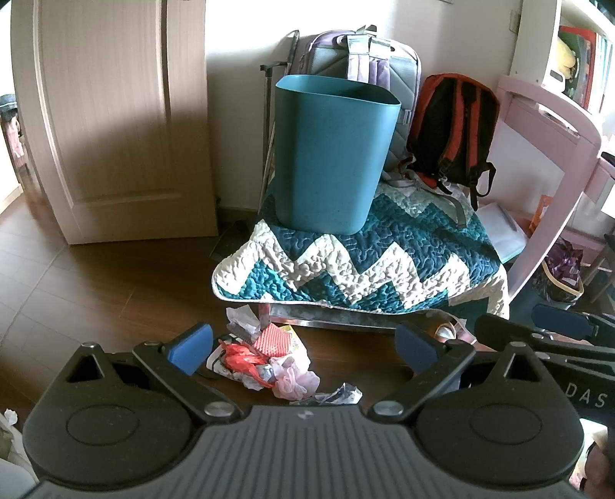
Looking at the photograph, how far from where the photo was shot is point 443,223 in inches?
26.49

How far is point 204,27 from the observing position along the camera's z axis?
22.98 inches

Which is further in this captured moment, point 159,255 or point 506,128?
point 159,255

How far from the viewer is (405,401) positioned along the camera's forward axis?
0.061 metres

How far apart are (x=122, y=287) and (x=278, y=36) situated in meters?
0.999

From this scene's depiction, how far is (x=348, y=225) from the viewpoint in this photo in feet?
1.897

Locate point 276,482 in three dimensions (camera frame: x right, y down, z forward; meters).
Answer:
(-0.005, 0.040, 0.039)

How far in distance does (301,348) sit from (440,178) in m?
0.650

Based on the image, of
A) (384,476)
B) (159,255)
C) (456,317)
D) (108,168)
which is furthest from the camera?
(159,255)

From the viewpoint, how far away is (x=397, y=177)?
0.787 m

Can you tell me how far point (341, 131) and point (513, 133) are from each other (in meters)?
0.815

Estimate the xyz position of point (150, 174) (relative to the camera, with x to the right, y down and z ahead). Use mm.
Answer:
(-545, -283, 882)

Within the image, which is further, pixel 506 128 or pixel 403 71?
pixel 506 128

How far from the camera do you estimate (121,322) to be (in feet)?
2.621

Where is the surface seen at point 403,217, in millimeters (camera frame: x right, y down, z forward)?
(241, -91, 674)

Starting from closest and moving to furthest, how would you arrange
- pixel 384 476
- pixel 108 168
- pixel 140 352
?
pixel 384 476
pixel 140 352
pixel 108 168

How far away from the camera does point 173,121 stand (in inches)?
30.38

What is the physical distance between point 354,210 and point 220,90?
2.124ft

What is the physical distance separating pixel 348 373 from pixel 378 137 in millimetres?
630

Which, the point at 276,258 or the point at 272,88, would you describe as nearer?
the point at 276,258

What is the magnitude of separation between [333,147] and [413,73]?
37.8 cm

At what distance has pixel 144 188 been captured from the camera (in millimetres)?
917

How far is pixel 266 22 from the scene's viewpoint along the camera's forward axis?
0.651m
